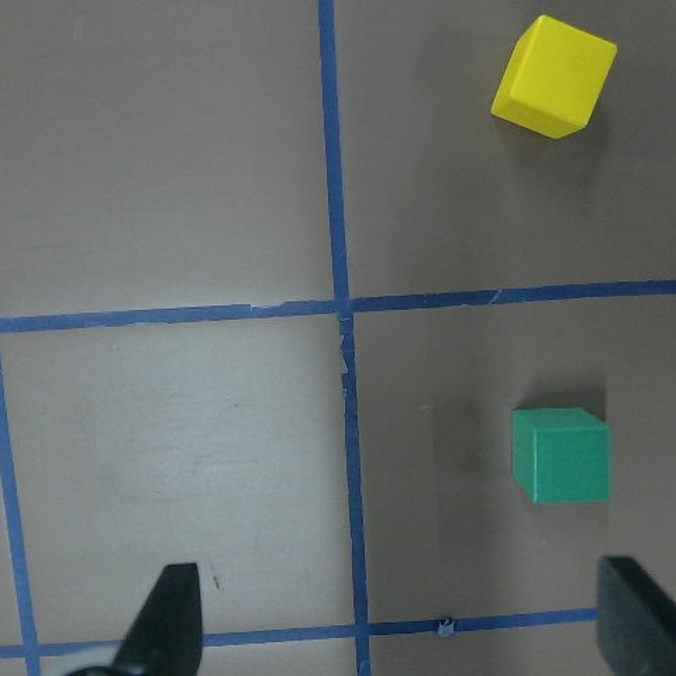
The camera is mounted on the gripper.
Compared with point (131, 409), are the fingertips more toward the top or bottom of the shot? bottom
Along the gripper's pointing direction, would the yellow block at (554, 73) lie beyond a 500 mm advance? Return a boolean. false
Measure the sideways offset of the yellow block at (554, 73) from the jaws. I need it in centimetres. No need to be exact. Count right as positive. 11
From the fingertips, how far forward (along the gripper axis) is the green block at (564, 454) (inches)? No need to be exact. 10
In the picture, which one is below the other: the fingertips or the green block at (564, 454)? the fingertips
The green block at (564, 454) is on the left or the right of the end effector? right
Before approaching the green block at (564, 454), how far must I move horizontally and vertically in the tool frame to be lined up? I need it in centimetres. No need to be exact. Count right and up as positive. (12, -4)
